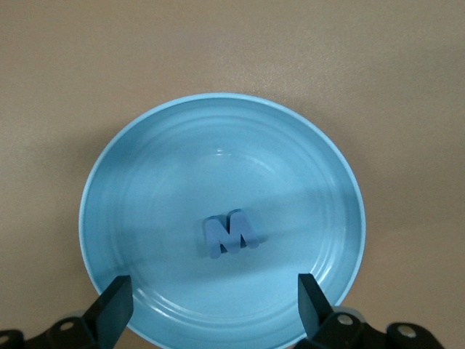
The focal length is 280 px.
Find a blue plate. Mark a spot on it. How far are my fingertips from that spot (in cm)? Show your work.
Where the fingertips would meet: at (215, 278), depth ≈ 16.4 cm
Blue plate: at (204, 156), depth ≈ 20.1 cm
Ahead = object depth - fingertip depth = 20.1 - 16.4 = 3.7 cm
Right of the fingertips ≈ -1.0 cm
Down from the fingertips ≈ -7.3 cm
Total distance = √(ahead² + right² + down²) = √(3.7² + (-1.0)² + (-7.3)²) = 8.2 cm
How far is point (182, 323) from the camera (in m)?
0.22
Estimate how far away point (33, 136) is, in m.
0.20
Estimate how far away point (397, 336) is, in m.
0.09
